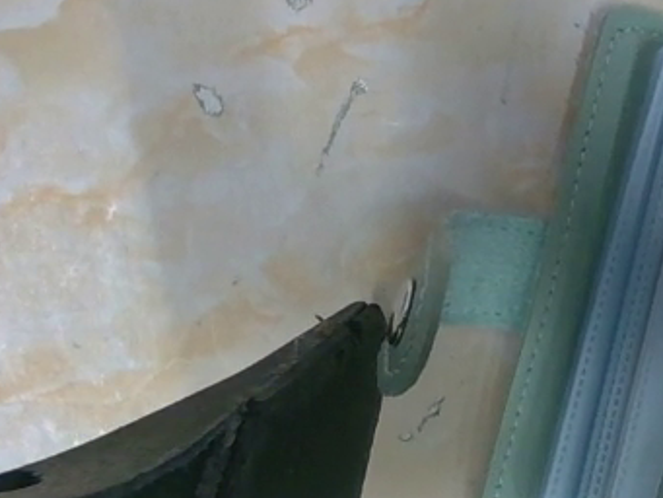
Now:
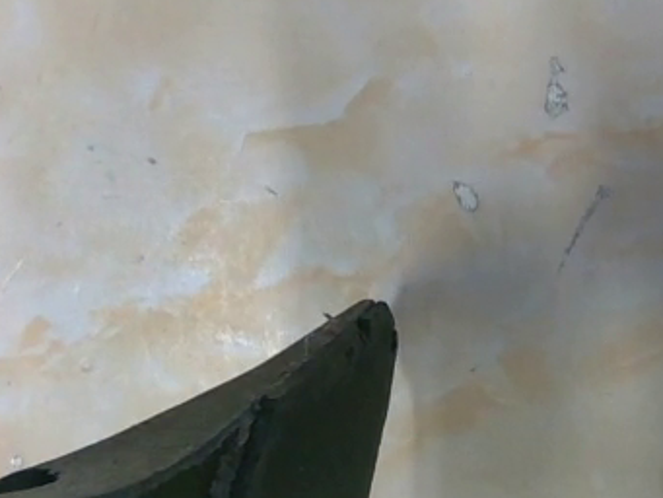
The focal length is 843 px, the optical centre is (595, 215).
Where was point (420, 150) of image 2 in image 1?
[151, 52]
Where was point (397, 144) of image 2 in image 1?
[124, 46]
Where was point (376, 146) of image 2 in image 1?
[99, 50]
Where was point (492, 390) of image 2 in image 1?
[258, 301]
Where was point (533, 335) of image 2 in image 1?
[296, 241]
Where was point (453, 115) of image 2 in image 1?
[185, 12]
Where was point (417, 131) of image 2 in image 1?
[145, 31]
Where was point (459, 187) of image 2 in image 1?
[200, 90]
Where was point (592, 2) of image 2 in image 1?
out of view
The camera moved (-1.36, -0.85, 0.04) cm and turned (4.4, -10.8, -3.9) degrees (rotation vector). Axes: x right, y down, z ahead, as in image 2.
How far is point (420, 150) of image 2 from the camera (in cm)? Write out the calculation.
Same point in image 1: (151, 52)
Lens distortion: small
With the camera's turn undone = (151, 52) rotated by (-4.4, 10.8, 3.9) degrees = (350, 106)
Shift in x = 350 − 420 = -70 px
Pixels from centre = 350 − 595 = -245 px
Depth = (focal length × move right − pixels from centre × move ahead) ÷ shift = (843 × (-1.36) − (-245) × 0.04) ÷ (-70) = (-1146.48 − (-9.8)) ÷ (-70) = -1136.68 ÷ (-70) = 16.2 cm
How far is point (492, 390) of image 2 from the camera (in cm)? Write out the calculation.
Same point in image 1: (258, 301)
Lens distortion: small
With the camera's turn undone = (258, 301) rotated by (-4.4, 10.8, 3.9) degrees = (422, 344)
Shift in x = 422 − 492 = -70 px
Pixels from centre = 422 − 595 = -173 px
Depth = (focal length × move right − pixels from centre × move ahead) ÷ shift = (843 × (-1.36) − (-173) × 0.04) ÷ (-70) = (-1146.48 − (-6.92)) ÷ (-70) = -1139.56 ÷ (-70) = 16.3 cm
